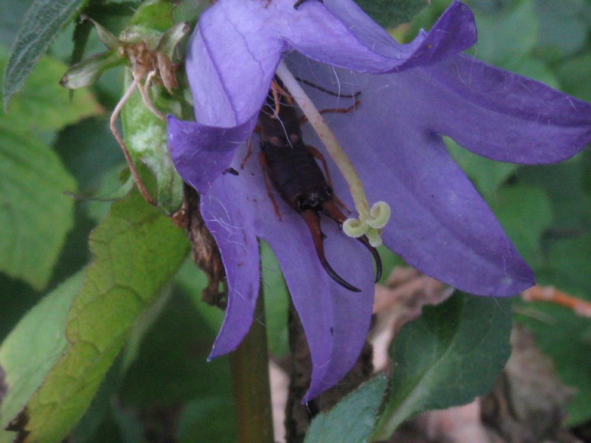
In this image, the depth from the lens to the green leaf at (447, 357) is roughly 10.5 centimetres.
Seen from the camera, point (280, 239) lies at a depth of 9.0 centimetres.
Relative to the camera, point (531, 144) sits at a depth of 8.6 centimetres.
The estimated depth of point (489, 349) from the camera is 10.3 centimetres.
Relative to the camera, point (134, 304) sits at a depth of 9.8 centimetres.
